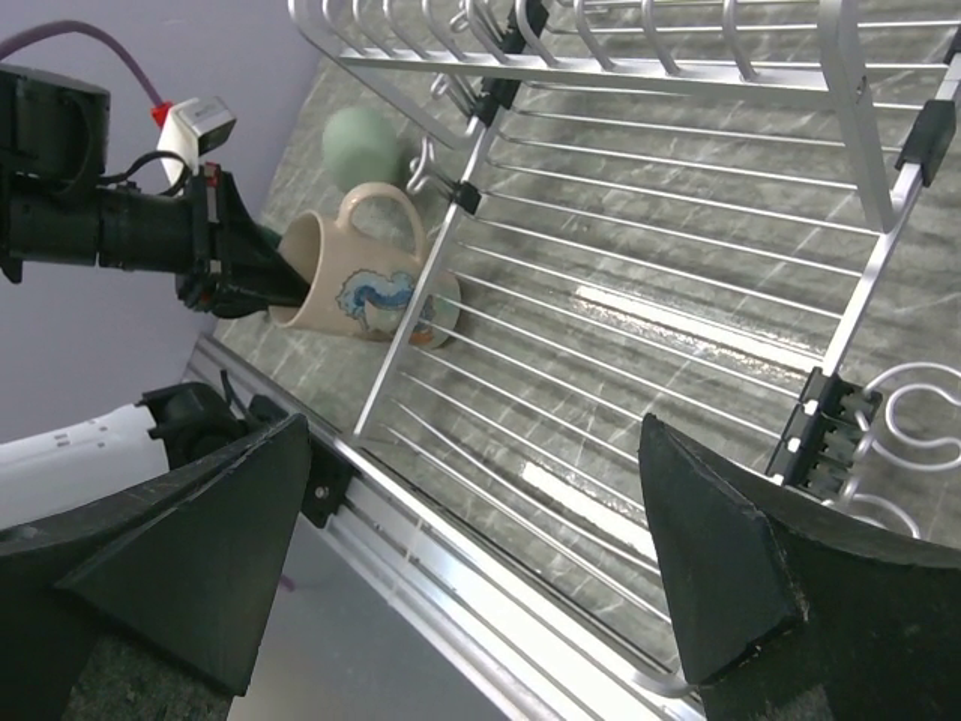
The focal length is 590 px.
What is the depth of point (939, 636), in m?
0.05
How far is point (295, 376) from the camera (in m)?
0.67
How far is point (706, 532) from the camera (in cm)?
10.0
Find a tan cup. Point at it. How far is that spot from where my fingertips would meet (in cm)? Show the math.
Where the fingertips would meet: pixel (471, 431), depth: about 14.9 cm
Tan cup: pixel (362, 278), depth: about 44.6 cm
Forward = object depth - fingertip depth = 44.6 - 14.9 = 29.7 cm
Right of the fingertips: about -9.3 cm
Down from the fingertips: about -7.8 cm
Total distance = sqrt(forward^2 + right^2 + down^2) = sqrt(29.7^2 + (-9.3)^2 + (-7.8)^2) = 32.1 cm
